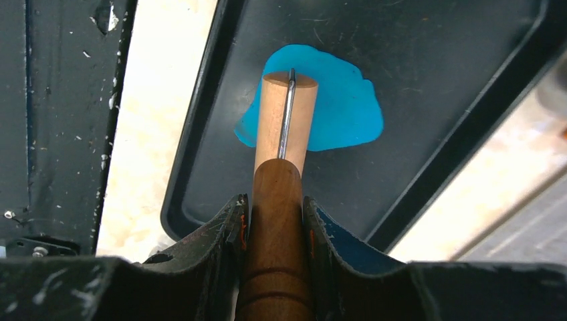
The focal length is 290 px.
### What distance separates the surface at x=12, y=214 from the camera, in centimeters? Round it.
Approximately 29 cm

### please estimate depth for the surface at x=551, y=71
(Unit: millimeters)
Approximately 228 mm

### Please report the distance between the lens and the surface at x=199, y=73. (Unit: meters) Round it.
Approximately 0.23 m

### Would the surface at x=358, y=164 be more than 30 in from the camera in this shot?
No

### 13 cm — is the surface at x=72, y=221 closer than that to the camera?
No

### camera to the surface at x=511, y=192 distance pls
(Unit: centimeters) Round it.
Approximately 30 cm

